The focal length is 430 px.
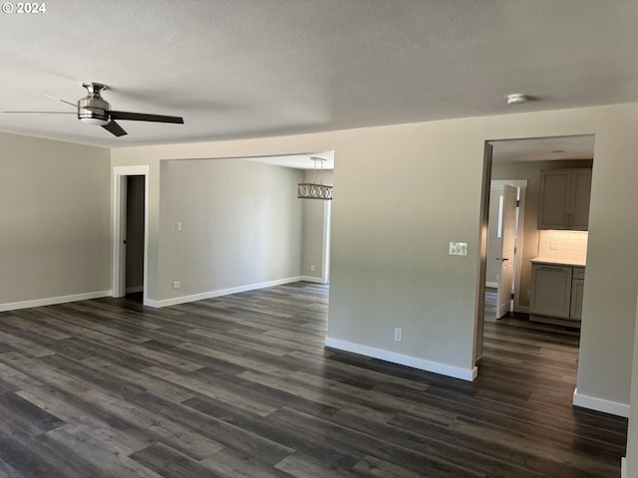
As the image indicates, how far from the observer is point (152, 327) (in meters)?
5.36

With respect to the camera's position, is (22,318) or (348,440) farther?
(22,318)

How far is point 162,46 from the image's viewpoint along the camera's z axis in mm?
2307

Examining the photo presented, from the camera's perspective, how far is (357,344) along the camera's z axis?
456cm

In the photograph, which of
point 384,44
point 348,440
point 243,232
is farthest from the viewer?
point 243,232

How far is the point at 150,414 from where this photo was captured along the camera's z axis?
3.08 meters

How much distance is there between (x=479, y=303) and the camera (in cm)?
413

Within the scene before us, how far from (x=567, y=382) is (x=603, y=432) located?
3.21 ft

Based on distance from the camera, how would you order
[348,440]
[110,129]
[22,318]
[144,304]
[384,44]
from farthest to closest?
[144,304] → [22,318] → [110,129] → [348,440] → [384,44]

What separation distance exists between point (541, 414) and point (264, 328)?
10.9ft

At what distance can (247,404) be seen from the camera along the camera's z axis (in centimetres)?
329

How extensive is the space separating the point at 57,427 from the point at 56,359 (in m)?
1.46

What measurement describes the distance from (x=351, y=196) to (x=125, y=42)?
2.73 m

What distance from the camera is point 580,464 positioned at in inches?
103

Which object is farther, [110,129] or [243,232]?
[243,232]

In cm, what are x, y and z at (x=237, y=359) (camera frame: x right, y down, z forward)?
(-82, 122, 429)

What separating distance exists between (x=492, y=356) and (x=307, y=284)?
15.8 feet

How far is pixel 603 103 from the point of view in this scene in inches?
123

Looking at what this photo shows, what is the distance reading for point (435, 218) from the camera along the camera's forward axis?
13.3 ft

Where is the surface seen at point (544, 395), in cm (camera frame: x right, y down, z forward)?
(194, 135, 365)

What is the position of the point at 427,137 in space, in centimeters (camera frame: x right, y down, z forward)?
(103, -96, 404)

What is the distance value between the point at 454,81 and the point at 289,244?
6.61 meters

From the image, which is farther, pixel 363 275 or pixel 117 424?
pixel 363 275
